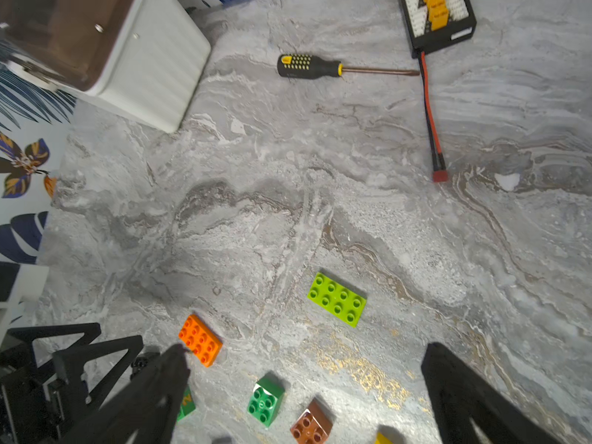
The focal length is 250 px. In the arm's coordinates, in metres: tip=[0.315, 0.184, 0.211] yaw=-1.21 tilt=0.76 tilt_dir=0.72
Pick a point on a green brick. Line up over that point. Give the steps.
Green brick: pixel (337, 299)
Where the gripper would land: (367, 309)
Gap right in the picture ≈ -0.033 m
Gap up in the picture ≈ 0.009 m
Picture right, in the arm's axes = (cos(yaw), sin(yaw)) = (cos(-1.21), sin(-1.21)) = (0.353, -0.936)
Picture up, in the arm's axes = (-sin(yaw), cos(yaw)) = (0.936, 0.353)
Move = gap right × picture right + gap up × picture up = -0.033 × (0.353, -0.936) + 0.009 × (0.936, 0.353) = (-0.003, 0.034) m
New position = tip + move = (0.315, 0.184) + (-0.003, 0.034) = (0.312, 0.218) m
Length of the move = √((-0.003)² + 0.034²) = 0.034 m
Lined up already (within 0.02 m)? 0.034 ≥ 0.02, so no
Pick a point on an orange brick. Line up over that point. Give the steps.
Orange brick: pixel (197, 336)
Where the gripper would land: (367, 309)
Gap right in the picture ≈ -0.229 m
Gap up in the picture ≈ -0.041 m
Picture right, in the arm's axes = (cos(yaw), sin(yaw)) = (cos(-1.21), sin(-1.21)) = (0.353, -0.936)
Picture up, in the arm's axes = (-sin(yaw), cos(yaw)) = (0.936, 0.353)
Move = gap right × picture right + gap up × picture up = -0.229 × (0.353, -0.936) + (-0.041) × (0.936, 0.353) = (-0.119, 0.200) m
New position = tip + move = (0.315, 0.184) + (-0.119, 0.200) = (0.196, 0.384) m
Length of the move = √((-0.119)² + 0.200²) = 0.233 m
Lined up already (within 0.02 m)? 0.233 ≥ 0.02, so no
